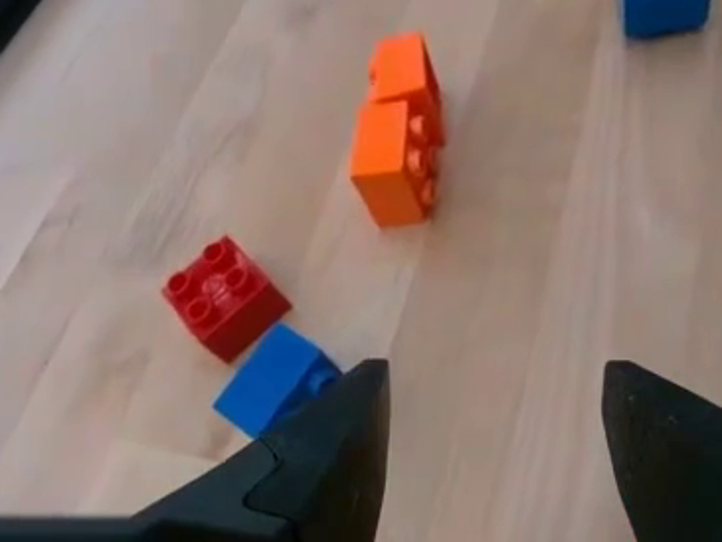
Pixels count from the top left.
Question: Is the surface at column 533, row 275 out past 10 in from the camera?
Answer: nope

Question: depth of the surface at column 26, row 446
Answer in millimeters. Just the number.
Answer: 249

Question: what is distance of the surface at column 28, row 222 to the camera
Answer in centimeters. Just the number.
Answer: 31.7

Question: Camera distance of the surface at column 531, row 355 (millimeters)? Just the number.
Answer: 198

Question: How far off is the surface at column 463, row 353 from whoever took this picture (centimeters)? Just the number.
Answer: 20.6

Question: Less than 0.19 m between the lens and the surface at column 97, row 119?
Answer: nope

